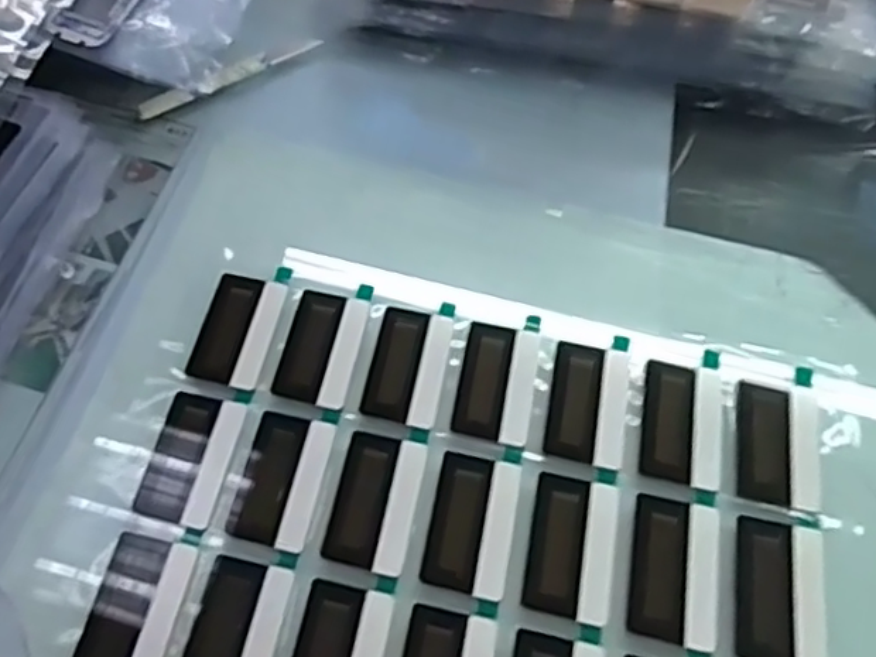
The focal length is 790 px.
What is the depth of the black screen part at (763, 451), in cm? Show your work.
Edge pixels: (763, 385), (763, 503)
Actual span ≈ 5.1 cm
Span in the image = 503 − 385 = 118 px
Distance from the camera = focal length × actual span / span in the image = 790 × 5.1 / 118 = 34.1 cm
